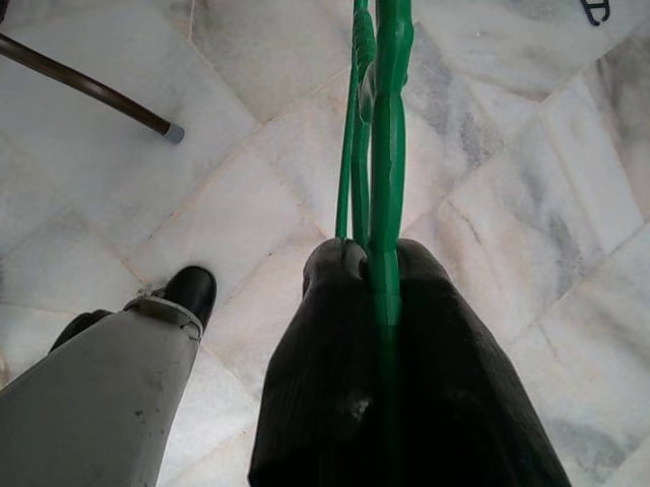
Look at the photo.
Give me the range from the camera to the point at (621, 33). Use inches. Round it. 32
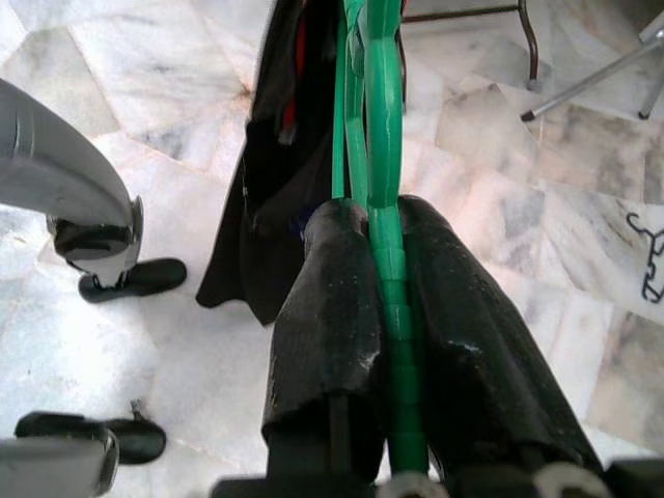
Give me the range from the camera to the point at (619, 258). Use inches. Round it. 41
